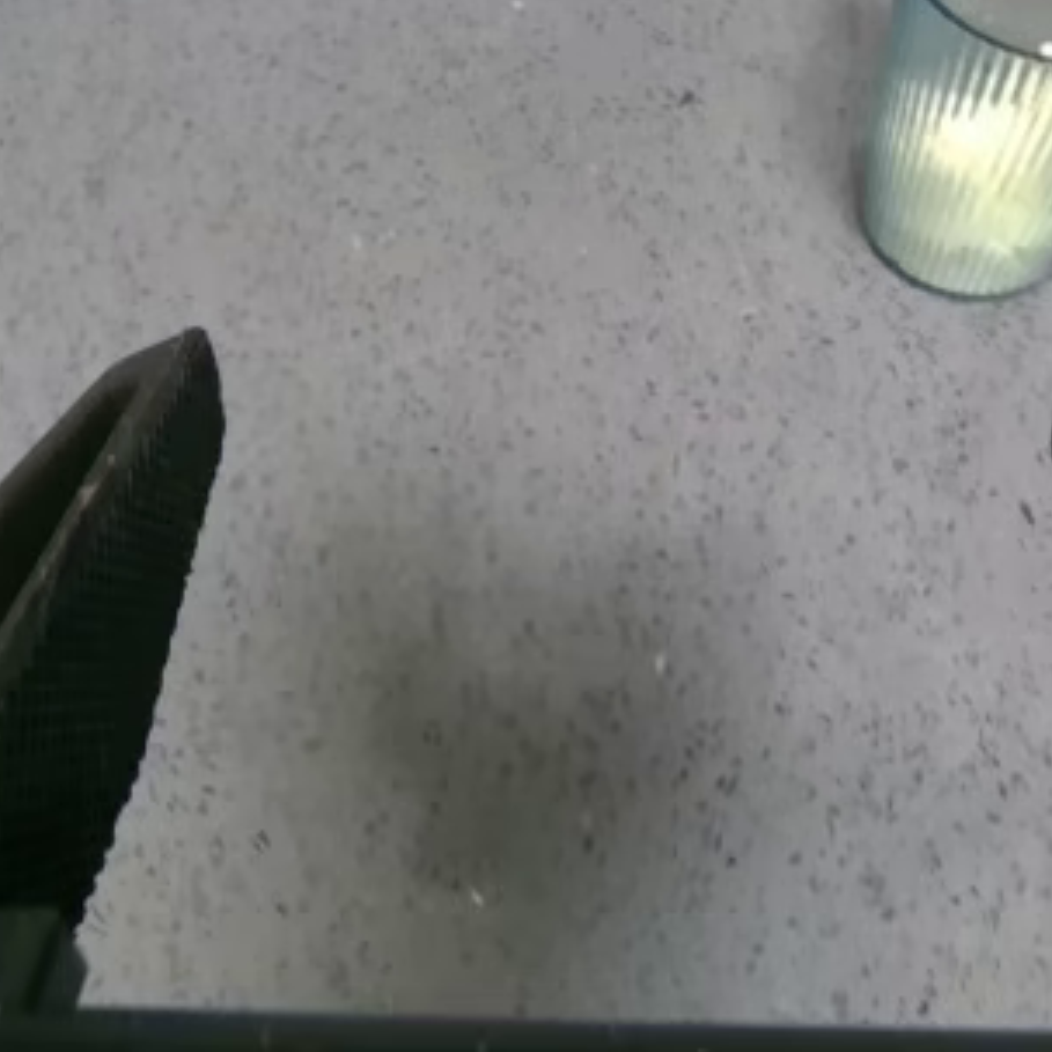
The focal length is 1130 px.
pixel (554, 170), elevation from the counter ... 0.000m
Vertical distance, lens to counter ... 0.307m
